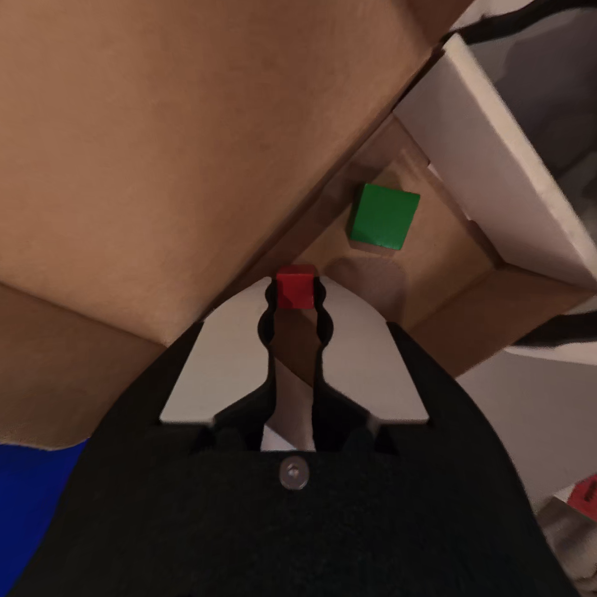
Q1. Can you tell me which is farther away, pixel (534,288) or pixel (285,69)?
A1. pixel (534,288)

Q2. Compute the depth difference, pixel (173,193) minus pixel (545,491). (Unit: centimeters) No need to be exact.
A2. -13

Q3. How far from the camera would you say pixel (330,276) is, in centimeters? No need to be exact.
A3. 15

